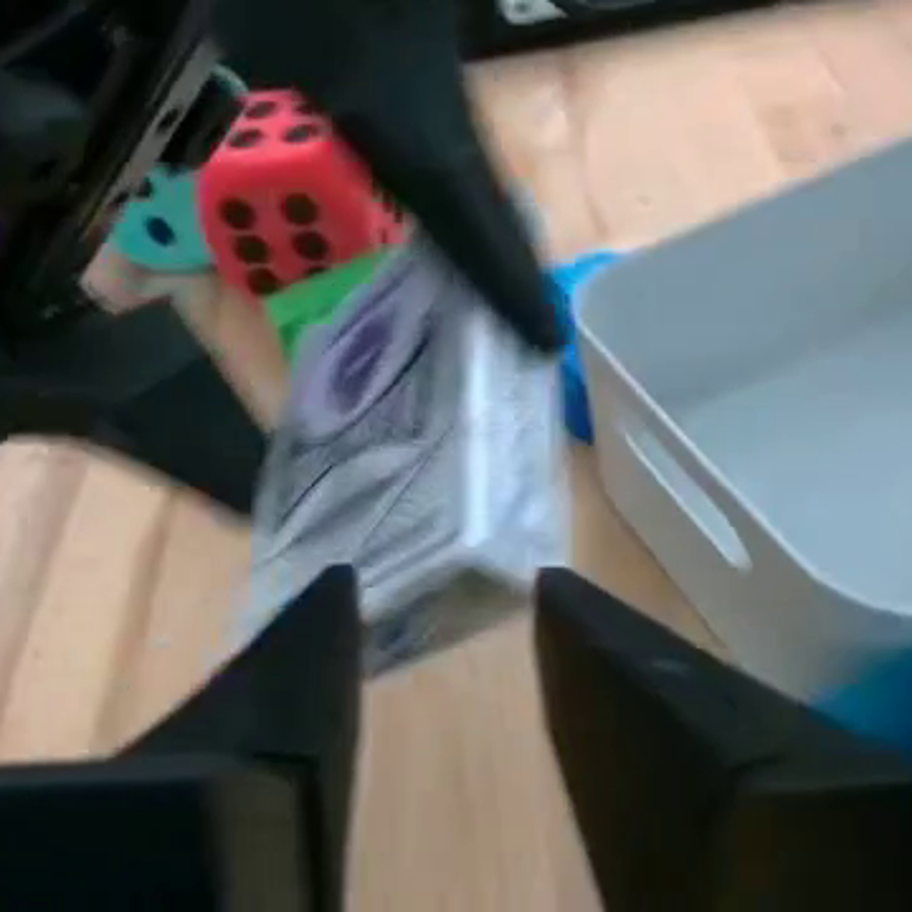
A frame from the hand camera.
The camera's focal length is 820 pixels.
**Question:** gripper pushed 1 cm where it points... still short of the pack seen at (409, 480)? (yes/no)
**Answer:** yes

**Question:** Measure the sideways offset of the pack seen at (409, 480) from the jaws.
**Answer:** left by 0.6 cm

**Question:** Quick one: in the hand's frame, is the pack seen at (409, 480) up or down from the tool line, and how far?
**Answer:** up by 0.9 cm

